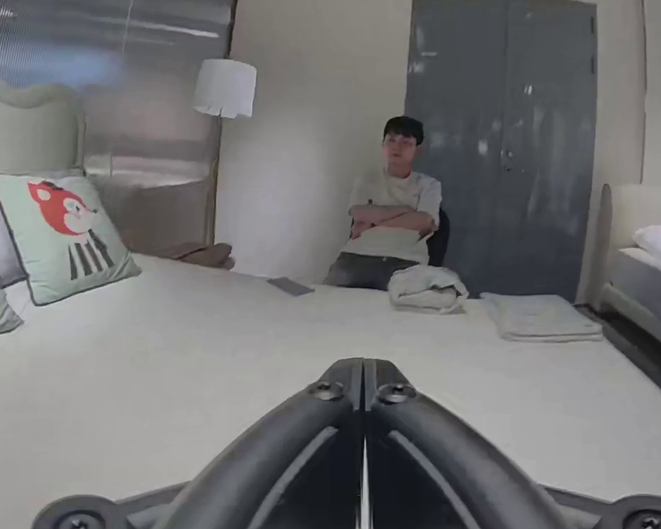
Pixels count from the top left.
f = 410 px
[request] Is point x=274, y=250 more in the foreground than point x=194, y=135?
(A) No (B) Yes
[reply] (A) No
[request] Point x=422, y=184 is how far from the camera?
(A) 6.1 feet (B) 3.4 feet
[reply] (A) 6.1 feet
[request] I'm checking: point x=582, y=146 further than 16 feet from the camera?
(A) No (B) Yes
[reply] (A) No
